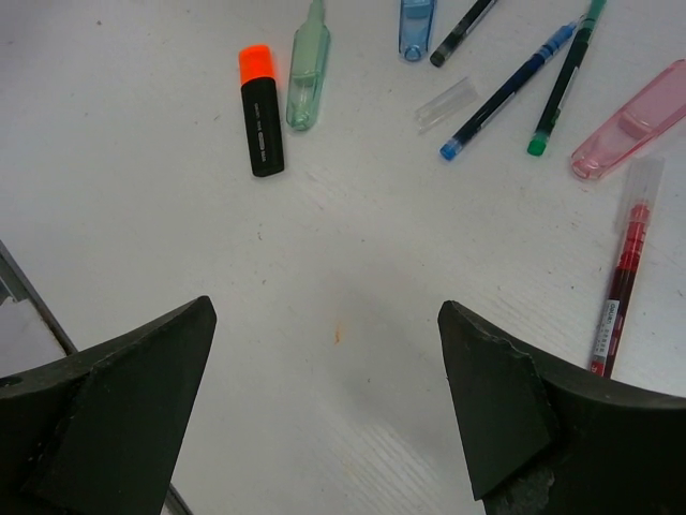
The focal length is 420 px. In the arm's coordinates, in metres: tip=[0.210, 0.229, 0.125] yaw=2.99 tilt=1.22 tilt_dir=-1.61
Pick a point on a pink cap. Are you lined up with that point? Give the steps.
Pink cap: at (658, 106)
Going straight down, the gripper lands at: (386, 346)
Offset right in the image: about 0.158 m
Offset up in the image: about 0.122 m
Image right, in the arm's axes = (cos(yaw), sin(yaw)) = (cos(2.99), sin(2.99)) = (-0.989, 0.151)
Image up, in the arm's axes = (-sin(yaw), cos(yaw)) = (-0.151, -0.989)
Move = offset right * image right + offset up * image up = 0.158 * (-0.989, 0.151) + 0.122 * (-0.151, -0.989) = (-0.175, -0.097) m
Target = tip + move = (0.210, 0.229) + (-0.175, -0.097) = (0.035, 0.132) m
Length of the move = sqrt((-0.175)^2 + (-0.097)^2) = 0.200 m
Lined up (within 0.02 m)? 0.200 >= 0.02, so no
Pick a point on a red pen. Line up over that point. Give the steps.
Red pen: at (646, 171)
Going straight down, the gripper lands at: (386, 346)
Offset right in the image: about 0.148 m
Offset up in the image: about 0.088 m
Image right, in the arm's axes = (cos(yaw), sin(yaw)) = (cos(2.99), sin(2.99)) = (-0.989, 0.151)
Image up, in the arm's axes = (-sin(yaw), cos(yaw)) = (-0.151, -0.989)
Move = offset right * image right + offset up * image up = 0.148 * (-0.989, 0.151) + 0.088 * (-0.151, -0.989) = (-0.160, -0.065) m
Target = tip + move = (0.210, 0.229) + (-0.160, -0.065) = (0.050, 0.164) m
Length of the move = sqrt((-0.160)^2 + (-0.065)^2) = 0.173 m
Lined up to begin with (within 0.02 m)? 0.173 >= 0.02, so no
